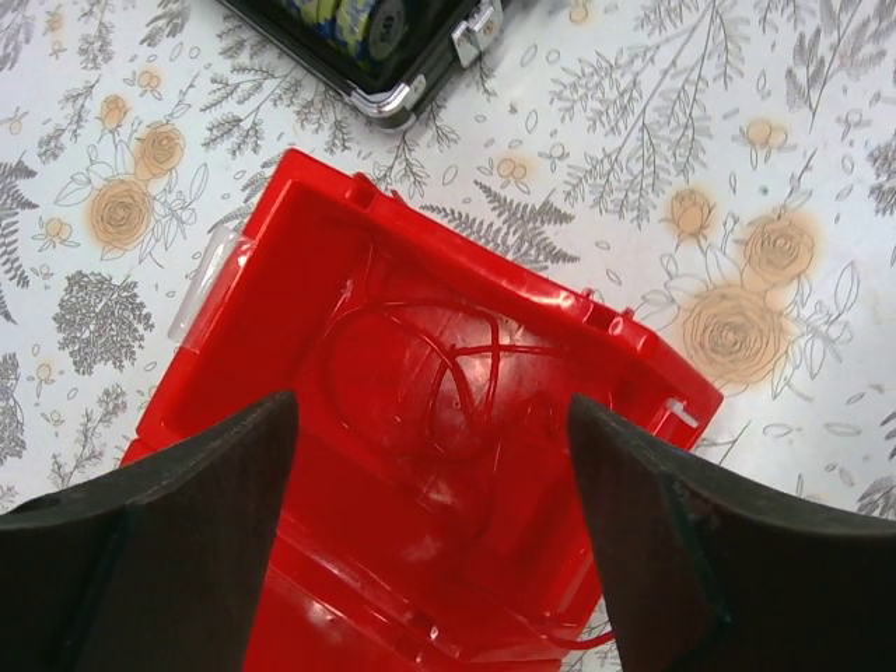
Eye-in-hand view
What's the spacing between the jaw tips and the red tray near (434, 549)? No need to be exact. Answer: 9 centimetres.
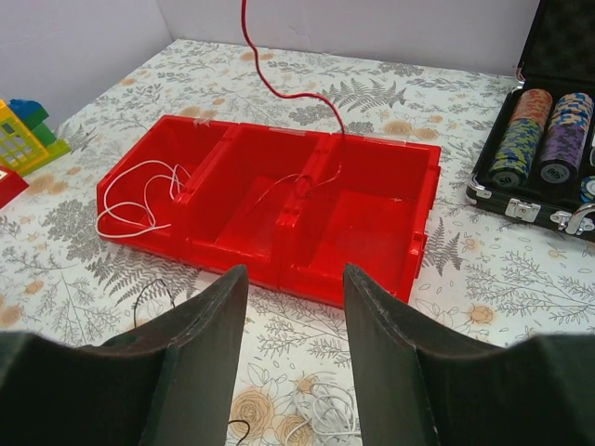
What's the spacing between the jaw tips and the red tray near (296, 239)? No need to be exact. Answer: 19 centimetres.
